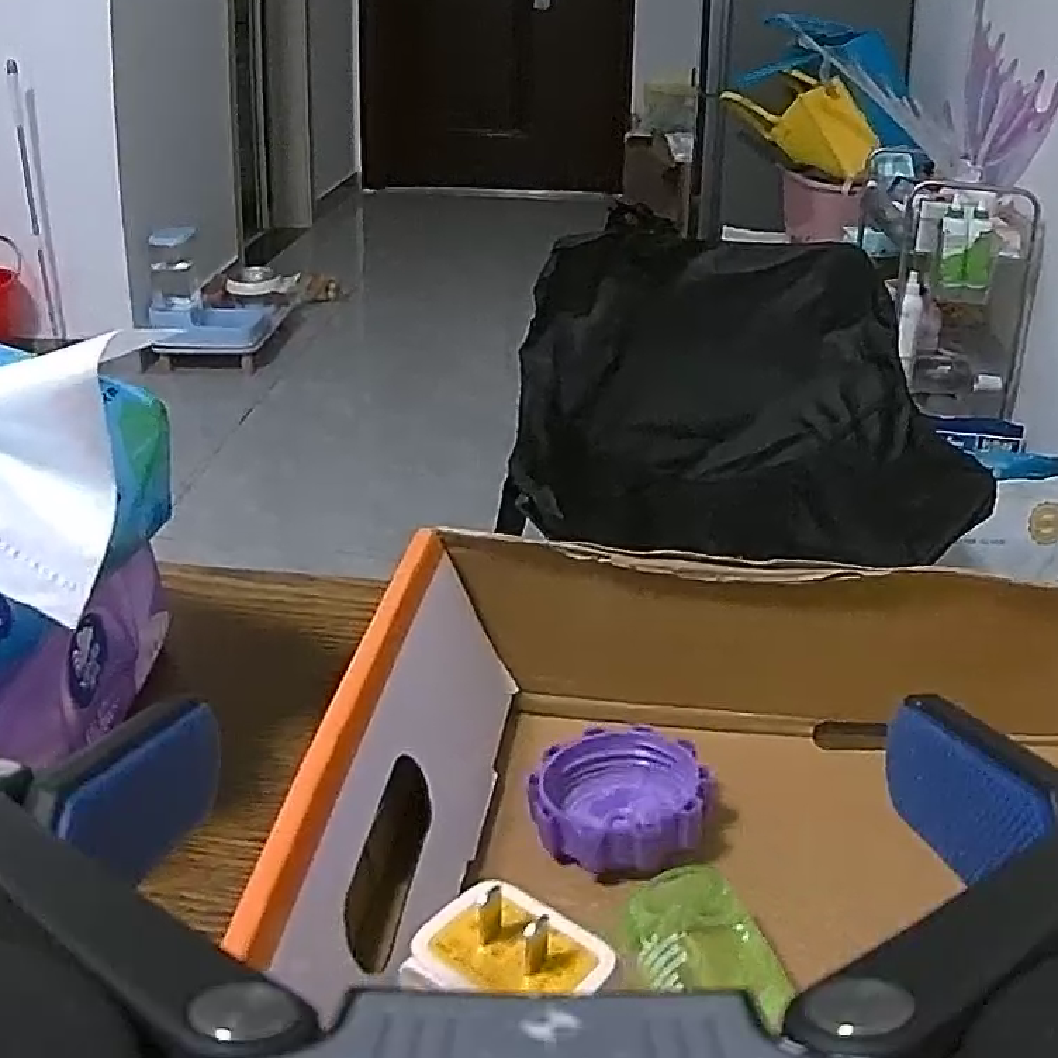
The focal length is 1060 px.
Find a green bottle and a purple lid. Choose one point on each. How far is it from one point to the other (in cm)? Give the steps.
Green bottle: pixel (702, 936), depth ≈ 23.5 cm
Purple lid: pixel (622, 799), depth ≈ 29.1 cm
Gap in the image plane ≈ 2.4 cm
Depth gap = 29.1 − 23.5 = 5.6 cm
Straight-line distance = √(gap in the image plane² + depth gap²) = √(2.4² + 5.6²) = 6.1 cm
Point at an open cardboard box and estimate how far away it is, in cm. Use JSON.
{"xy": [417, 676], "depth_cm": 28.8}
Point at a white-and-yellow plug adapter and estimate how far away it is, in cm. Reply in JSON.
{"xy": [510, 948], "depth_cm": 20.7}
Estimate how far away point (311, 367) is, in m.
2.604
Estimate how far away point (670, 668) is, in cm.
34.3
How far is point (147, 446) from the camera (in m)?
0.314
